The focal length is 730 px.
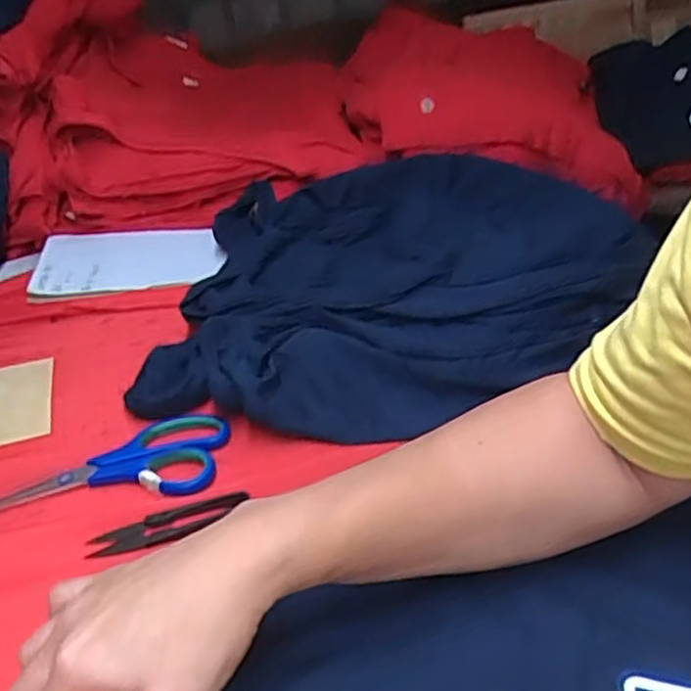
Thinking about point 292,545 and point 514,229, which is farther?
point 514,229

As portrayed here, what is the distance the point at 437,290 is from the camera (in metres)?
0.572

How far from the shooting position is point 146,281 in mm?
709

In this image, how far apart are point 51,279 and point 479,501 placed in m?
0.525

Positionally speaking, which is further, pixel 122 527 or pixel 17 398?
pixel 17 398

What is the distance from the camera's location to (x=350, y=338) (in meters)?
0.543

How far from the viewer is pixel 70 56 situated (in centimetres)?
99.6

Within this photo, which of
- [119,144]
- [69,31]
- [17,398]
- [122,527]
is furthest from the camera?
[69,31]

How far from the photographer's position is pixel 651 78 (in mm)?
1121

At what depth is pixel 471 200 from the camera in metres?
0.703

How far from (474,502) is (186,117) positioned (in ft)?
3.204

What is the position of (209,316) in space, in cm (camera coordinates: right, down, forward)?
(-10.5, -2.2, 56.6)

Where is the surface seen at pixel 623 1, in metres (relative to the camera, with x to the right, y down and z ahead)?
(0.479, -0.592, 1.255)

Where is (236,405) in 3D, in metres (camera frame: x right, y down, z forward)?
(-0.076, 0.042, 0.509)

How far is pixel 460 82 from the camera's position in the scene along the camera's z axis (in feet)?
3.214

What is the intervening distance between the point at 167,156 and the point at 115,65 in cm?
33.4

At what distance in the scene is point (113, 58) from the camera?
103.3 cm

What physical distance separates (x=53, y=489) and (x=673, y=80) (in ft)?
3.451

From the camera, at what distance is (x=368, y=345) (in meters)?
0.540

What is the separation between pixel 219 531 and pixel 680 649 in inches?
8.97

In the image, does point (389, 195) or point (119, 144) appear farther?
point (119, 144)

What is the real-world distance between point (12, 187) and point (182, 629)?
632 mm

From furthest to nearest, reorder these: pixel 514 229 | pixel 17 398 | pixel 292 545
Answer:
pixel 514 229 > pixel 17 398 > pixel 292 545
